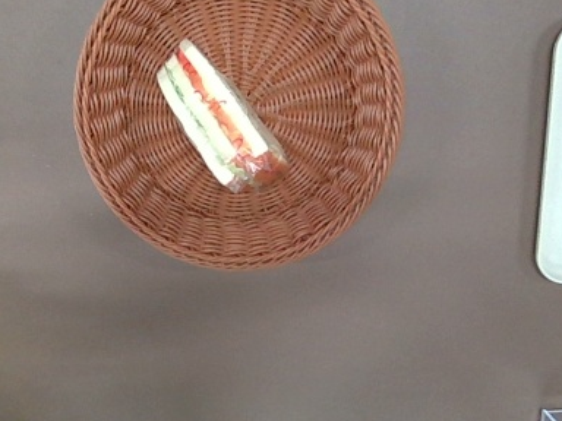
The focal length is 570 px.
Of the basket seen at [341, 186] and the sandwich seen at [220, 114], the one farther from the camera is the basket.
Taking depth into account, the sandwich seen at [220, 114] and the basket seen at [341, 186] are 14.8 cm apart.
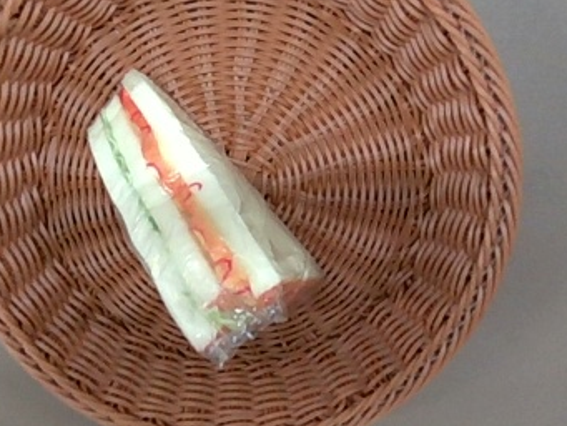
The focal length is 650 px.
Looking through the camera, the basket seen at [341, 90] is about 35.4 cm away.
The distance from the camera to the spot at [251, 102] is 35.4 cm.
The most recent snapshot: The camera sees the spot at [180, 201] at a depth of 28.5 cm.
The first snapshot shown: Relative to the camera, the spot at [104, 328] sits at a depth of 61.4 cm.
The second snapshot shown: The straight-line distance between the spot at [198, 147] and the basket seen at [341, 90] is 9.7 cm.
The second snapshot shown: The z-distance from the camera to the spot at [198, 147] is 29.7 cm.
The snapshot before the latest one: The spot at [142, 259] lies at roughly 59.6 cm from the camera.
